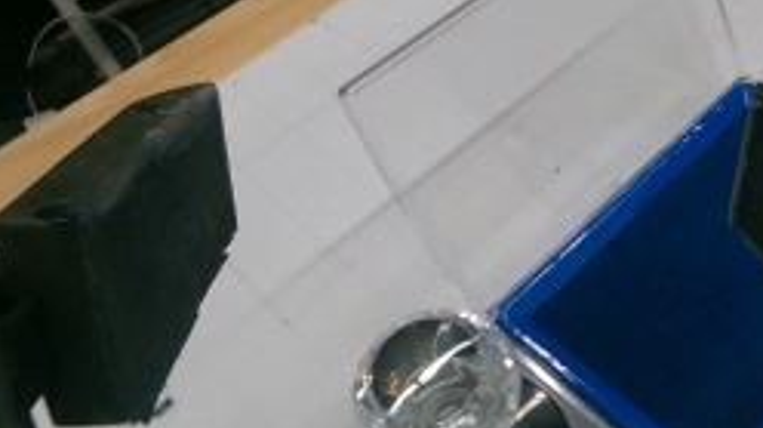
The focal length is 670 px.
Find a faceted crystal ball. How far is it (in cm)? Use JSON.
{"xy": [438, 383], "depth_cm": 13.2}
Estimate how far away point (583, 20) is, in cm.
21.4
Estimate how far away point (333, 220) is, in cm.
26.5
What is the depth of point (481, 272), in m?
0.234
